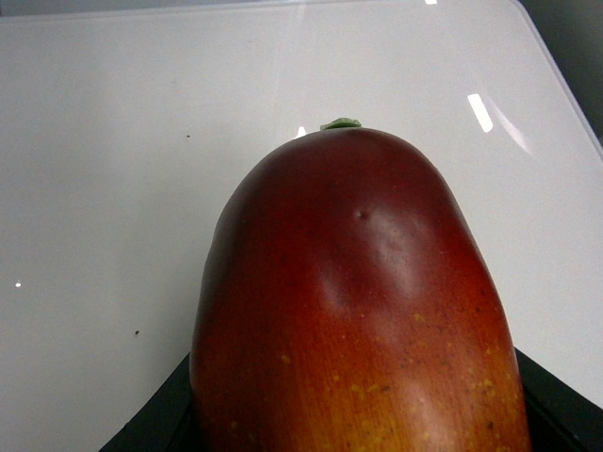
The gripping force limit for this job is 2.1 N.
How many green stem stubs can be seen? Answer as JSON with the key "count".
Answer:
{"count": 1}
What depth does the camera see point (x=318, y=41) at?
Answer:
16.5 cm
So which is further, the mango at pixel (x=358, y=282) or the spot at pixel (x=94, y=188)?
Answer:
the spot at pixel (x=94, y=188)
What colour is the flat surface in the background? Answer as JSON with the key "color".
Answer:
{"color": "white"}
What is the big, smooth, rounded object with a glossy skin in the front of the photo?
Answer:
It is a fruit that looks like a mango.
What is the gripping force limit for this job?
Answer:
2.1 N
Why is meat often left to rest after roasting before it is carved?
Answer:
Resting helps the meat keep its juices when it is cut.
